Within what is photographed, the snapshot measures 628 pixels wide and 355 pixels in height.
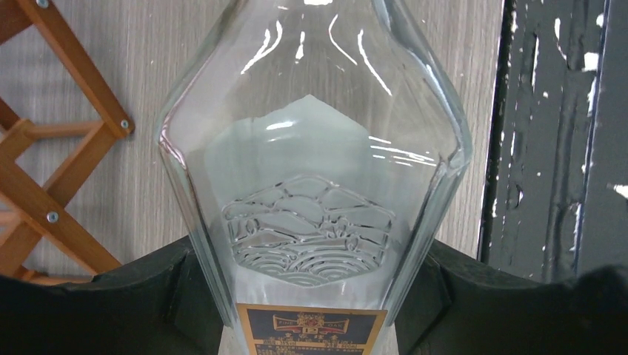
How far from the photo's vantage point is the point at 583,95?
0.754 feet

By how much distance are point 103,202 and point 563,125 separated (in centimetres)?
40.9

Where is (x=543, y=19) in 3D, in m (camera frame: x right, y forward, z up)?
(0.171, 0.235, 0.119)

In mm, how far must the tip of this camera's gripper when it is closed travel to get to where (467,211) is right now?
159

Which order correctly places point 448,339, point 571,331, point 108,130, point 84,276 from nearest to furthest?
1. point 571,331
2. point 448,339
3. point 108,130
4. point 84,276

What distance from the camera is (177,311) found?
3.18 inches

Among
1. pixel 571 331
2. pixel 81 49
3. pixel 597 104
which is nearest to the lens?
pixel 571 331

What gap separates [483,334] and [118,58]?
36.8 centimetres

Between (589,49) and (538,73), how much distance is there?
3.6 centimetres

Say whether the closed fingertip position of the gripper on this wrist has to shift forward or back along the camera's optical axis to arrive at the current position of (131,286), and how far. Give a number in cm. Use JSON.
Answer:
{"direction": "back", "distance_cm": 8.6}

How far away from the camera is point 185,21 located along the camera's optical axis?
295 mm

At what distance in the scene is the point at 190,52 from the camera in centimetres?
29.5

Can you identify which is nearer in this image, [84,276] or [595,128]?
[595,128]

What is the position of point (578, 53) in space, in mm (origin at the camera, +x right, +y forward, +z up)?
(193, 231, 92)

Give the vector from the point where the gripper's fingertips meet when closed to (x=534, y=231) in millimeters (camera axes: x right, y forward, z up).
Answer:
(169, 90, -22)

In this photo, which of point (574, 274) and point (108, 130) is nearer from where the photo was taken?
point (574, 274)

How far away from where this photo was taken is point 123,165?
313 mm

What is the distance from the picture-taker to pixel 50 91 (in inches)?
12.87

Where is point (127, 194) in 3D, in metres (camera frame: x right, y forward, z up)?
(-0.183, 0.312, -0.015)

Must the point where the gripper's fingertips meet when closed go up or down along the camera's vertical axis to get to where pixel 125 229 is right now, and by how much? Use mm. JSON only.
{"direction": "down", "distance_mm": 32}

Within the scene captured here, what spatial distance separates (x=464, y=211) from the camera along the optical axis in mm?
250

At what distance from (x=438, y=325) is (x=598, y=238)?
23.3 cm

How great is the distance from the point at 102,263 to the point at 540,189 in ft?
1.171

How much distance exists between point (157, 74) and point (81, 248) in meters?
0.167

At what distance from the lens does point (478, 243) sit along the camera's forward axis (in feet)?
0.815

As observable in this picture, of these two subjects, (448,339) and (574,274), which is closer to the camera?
(448,339)

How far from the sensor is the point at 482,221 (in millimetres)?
247
